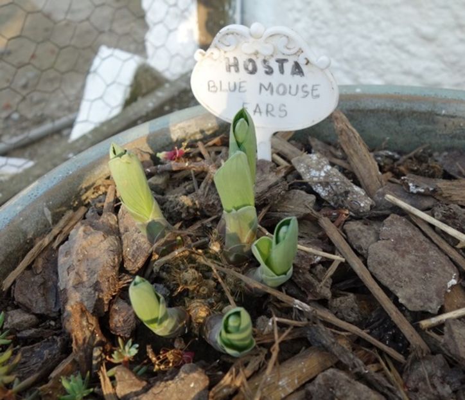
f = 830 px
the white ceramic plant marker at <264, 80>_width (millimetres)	57
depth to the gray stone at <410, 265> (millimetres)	300
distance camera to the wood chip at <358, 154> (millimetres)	346
